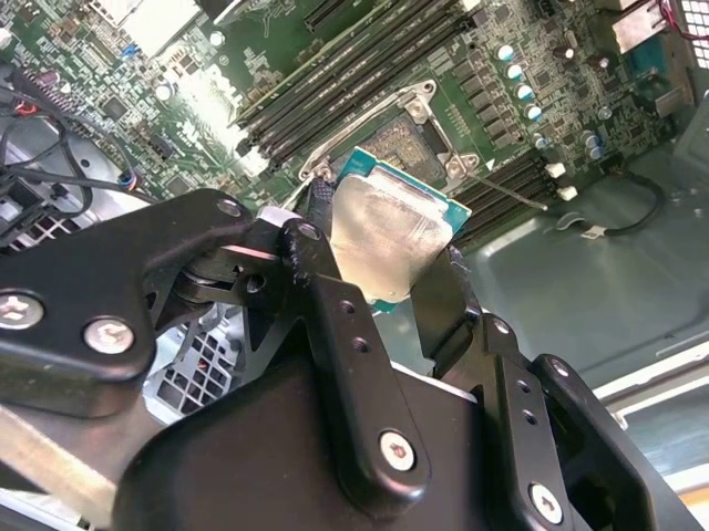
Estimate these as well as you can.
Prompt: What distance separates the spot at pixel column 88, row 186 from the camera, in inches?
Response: 10.9 in

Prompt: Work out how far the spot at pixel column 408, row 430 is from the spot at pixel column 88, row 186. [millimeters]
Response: 283 mm

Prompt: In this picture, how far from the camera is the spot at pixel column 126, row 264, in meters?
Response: 0.073 m

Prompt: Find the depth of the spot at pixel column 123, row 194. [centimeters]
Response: 31.1 cm

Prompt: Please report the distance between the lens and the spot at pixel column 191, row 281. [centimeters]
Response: 9.9 cm

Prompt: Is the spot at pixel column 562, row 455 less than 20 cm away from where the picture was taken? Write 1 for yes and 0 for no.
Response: 1

